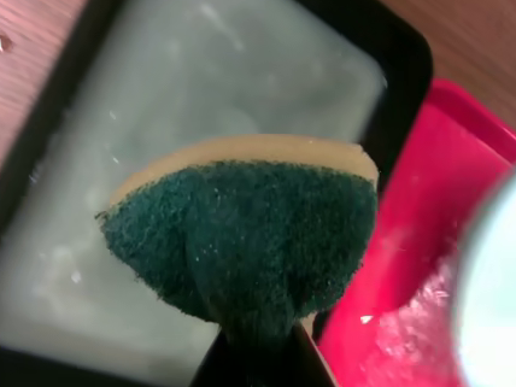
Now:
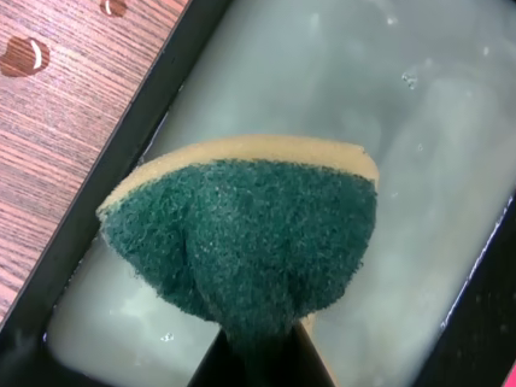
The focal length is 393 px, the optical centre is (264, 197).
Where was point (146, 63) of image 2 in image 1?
[36, 90]
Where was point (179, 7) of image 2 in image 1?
[58, 42]
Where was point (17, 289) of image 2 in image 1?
out of view
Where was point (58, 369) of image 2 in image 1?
out of view
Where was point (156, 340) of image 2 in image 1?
[65, 313]
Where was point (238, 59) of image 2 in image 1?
[113, 83]
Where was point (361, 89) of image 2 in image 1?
[218, 101]
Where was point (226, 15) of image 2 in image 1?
[100, 47]
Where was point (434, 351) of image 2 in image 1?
hidden
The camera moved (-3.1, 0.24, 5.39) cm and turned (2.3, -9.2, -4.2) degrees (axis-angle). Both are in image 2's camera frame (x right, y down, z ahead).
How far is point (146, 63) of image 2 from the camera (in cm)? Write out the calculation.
Same point in image 1: (36, 90)
Lens distortion: small
With the camera's turn undone = (36, 90) rotated by (-2.3, 9.2, 4.2) degrees = (122, 101)
Disparity in y = 101 - 63 = 38 px
Pixels from centre = 101 - 197 = -96 px
Depth = (focal length × move down - pixels from centre × move ahead) / disparity = (393 × 0.24 - (-96) × 5.39) / 38 = (94.32 - (-517.44)) / 38 = 611.76 / 38 = 16.1 cm
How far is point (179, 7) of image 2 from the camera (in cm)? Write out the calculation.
Same point in image 1: (58, 42)
Lens distortion: small
With the camera's turn undone = (58, 42) rotated by (-2.3, 9.2, 4.2) degrees = (145, 58)
Disparity in y = 58 - 7 = 51 px
Pixels from centre = 58 - 197 = -139 px
Depth = (focal length × move down - pixels from centre × move ahead) / disparity = (393 × 0.24 - (-139) × 5.39) / 51 = (94.32 - (-749.21)) / 51 = 843.53 / 51 = 16.5 cm
